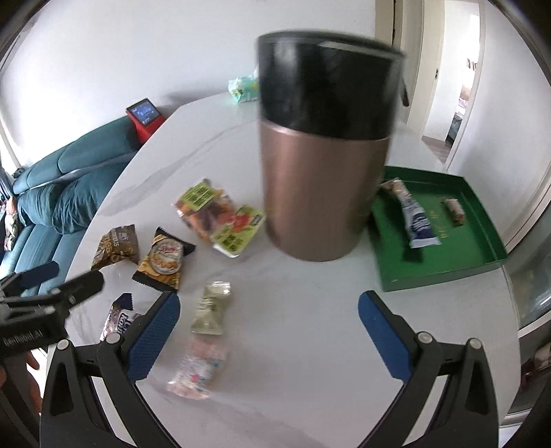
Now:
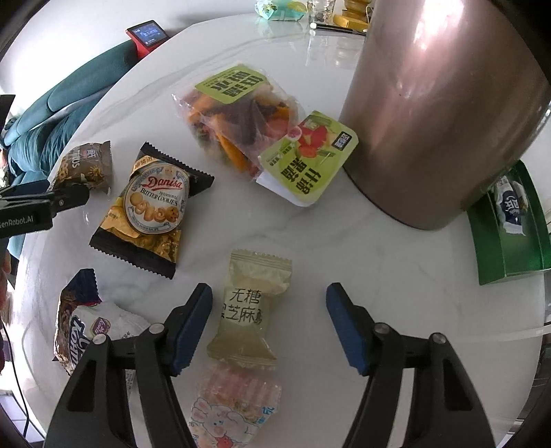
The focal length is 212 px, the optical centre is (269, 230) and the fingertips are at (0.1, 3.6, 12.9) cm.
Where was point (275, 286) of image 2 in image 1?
[221, 294]
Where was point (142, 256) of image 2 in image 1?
[160, 285]
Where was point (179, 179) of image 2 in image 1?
[178, 247]
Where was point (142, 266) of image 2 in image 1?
[161, 290]
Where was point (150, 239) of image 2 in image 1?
[164, 277]
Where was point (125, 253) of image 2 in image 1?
[152, 283]
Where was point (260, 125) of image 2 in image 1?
[213, 219]
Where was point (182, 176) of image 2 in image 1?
[179, 246]
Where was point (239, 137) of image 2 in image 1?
[203, 227]
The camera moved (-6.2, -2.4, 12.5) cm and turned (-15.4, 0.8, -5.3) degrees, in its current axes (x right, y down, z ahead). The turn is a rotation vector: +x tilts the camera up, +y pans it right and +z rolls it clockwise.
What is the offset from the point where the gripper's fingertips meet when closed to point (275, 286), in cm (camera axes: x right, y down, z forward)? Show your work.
In image 1: (221, 294)
Lens distortion: small
With the camera's turn undone = (221, 294) rotated by (15.4, -0.8, 5.3) degrees = (217, 231)
Disparity in x = 217 - 275 = -58 px
Pixels from centre = 217 - 269 = -52 px
Depth = (focal length × move right - pixels from centre × move ahead) / disparity = (212 × (-6.2) - (-52) × 12.5) / (-58) = (-1314.4 - (-650)) / (-58) = -664.4 / (-58) = 11.5 cm
Right of the camera = (x - centre x) × depth / focal length = (275 - 269) × 11.5 / 212 = 0.3 cm
Down from the camera = (y - centre y) × depth / focal length = (286 - 230) × 11.5 / 212 = 3.0 cm
From the fingertips = (right, down, depth) - fingertips = (0.3, 3.0, 11.5) - (0.1, 3.6, 12.9) = (0.2, -0.6, -1.4) cm
Between the fingers? yes
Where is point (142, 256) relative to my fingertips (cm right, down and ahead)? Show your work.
In image 1: (160, 285)
Lens distortion: too large to triangulate
Estimated depth ≈ 11.4 cm
Right of the camera ≈ -7.9 cm
Down from the camera ≈ 1.7 cm
From the fingertips = (right, down, depth) - fingertips = (-7.9, 1.7, 11.4) - (0.1, 3.6, 12.9) = (-8.0, -1.9, -1.5) cm
Between the fingers? no
